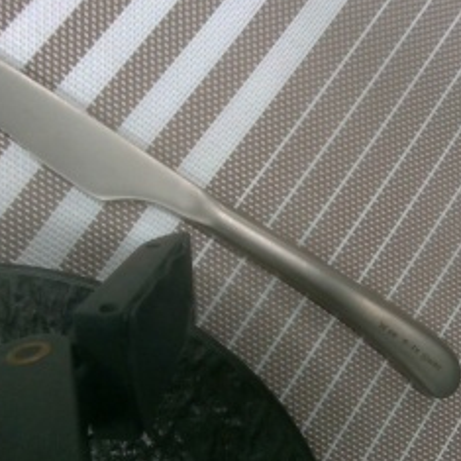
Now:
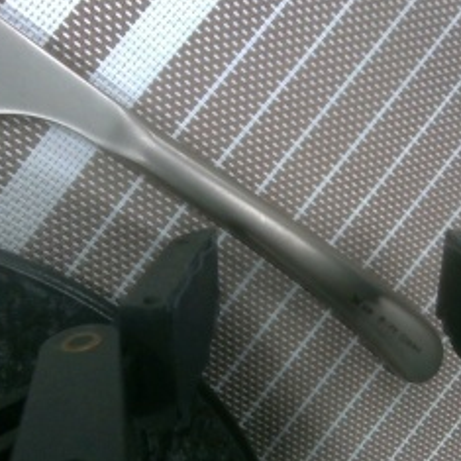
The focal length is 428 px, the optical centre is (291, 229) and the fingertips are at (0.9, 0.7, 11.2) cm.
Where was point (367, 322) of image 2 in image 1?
[394, 345]
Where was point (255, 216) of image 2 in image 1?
[298, 263]
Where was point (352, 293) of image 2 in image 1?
[378, 321]
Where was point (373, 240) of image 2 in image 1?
[394, 274]
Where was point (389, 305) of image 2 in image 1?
[410, 330]
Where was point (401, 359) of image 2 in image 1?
[425, 378]
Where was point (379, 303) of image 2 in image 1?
[402, 328]
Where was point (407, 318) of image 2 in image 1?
[426, 341]
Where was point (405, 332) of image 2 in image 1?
[425, 352]
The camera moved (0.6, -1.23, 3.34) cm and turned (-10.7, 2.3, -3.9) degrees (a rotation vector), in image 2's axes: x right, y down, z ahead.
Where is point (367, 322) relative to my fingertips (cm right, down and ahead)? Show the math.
In image 1: (394, 345)
Lens distortion: small
Corrected for the turn = (394, 345) rotated by (10.7, -2.3, 3.9) degrees = (368, 268)
Disparity in y = 268 - 322 = -54 px
Pixels from centre = 268 - 229 = 39 px
Depth = (focal length * move down - pixels from centre * move ahead) / disparity = (428 * (-1.23) - 39 * 3.34) / (-54) = (-526.44 - 130.26) / (-54) = -656.7 / (-54) = 12.2 cm
Right of the camera = (x - centre x) * depth / focal length = (367 - 291) * 12.2 / 428 = 2.2 cm
Down from the camera = (y - centre y) * depth / focal length = (322 - 229) * 12.2 / 428 = 2.7 cm
Offset = (right, down, depth) - fingertips = (2.2, 2.7, 12.2) - (0.9, 0.7, 11.2) = (1.3, 2.0, 1.0) cm
Between the fingers? no
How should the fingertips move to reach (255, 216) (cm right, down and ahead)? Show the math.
In image 1: (298, 263)
Lens distortion: small
Corrected for the turn = (298, 263) rotated by (10.7, -2.3, 3.9) degrees = (281, 183)
Disparity in y = 183 - 216 = -33 px
Pixels from centre = 183 - 229 = -46 px
Depth = (focal length * move down - pixels from centre * move ahead) / disparity = (428 * (-1.23) - (-46) * 3.34) / (-33) = (-526.44 - (-153.64)) / (-33) = -372.8 / (-33) = 11.3 cm
Right of the camera = (x - centre x) * depth / focal length = (255 - 291) * 11.3 / 428 = -1.0 cm
Down from the camera = (y - centre y) * depth / focal length = (216 - 229) * 11.3 / 428 = -0.3 cm
Offset = (right, down, depth) - fingertips = (-1.0, -0.3, 11.3) - (0.9, 0.7, 11.2) = (-1.9, -1.0, 0.1) cm
Between the fingers? yes
